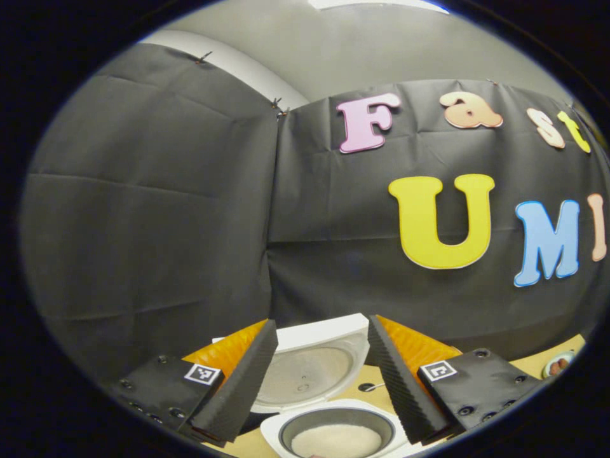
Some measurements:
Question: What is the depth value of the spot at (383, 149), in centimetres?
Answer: Looks like 64.8 cm.

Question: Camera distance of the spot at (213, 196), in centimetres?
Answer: The camera is 66.0 cm from the spot at (213, 196).

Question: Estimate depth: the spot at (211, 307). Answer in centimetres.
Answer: Close to 60.1 cm.

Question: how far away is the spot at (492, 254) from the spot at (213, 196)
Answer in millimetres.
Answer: I get 948 mm.

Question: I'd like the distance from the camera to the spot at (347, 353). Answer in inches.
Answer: About 10.3 in.

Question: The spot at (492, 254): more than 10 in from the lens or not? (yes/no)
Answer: Yes.

